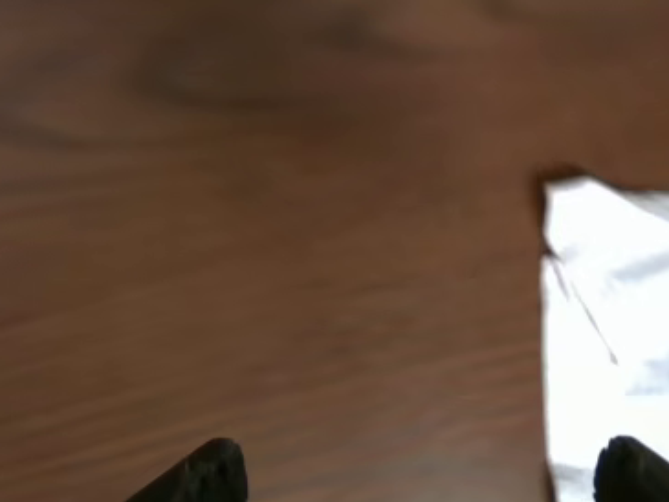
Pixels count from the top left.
In this wrist-cam shot, is the wood grain on the left or the right side of the fingers?
Left
How much farther forward along the gripper's pointing direction is the wood grain than the fingertips in inches? Roughly is fine. Write numbers in words.
Ten inches
